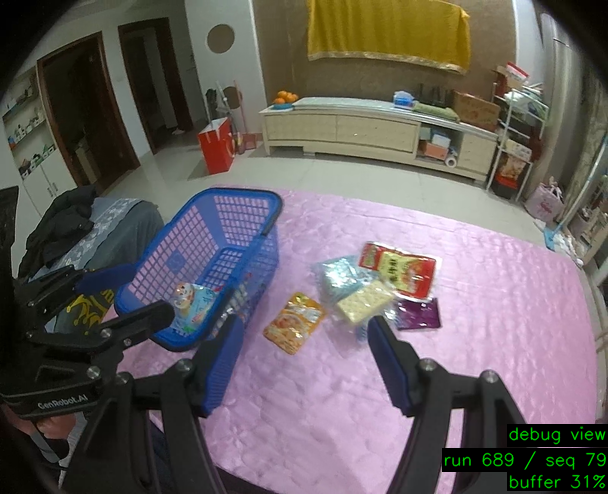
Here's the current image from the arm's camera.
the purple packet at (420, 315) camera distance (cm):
30.5
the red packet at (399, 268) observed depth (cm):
33.7
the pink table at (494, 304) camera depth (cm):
30.0
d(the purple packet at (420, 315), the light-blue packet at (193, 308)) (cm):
33.5
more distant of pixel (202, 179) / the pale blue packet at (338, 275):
pixel (202, 179)
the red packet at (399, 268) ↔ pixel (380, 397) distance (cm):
19.2
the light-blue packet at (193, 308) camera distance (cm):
31.2
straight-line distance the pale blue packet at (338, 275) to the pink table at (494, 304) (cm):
28.9
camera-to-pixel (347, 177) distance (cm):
135.0
